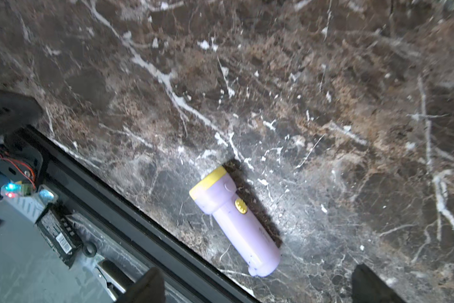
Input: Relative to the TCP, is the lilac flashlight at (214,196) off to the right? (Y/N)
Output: N
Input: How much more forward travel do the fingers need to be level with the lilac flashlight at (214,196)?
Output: approx. 11.7 centimeters
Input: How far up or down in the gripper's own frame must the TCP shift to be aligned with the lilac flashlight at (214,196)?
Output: down: 4.5 centimeters
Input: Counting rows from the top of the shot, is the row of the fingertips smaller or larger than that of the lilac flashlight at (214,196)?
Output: larger
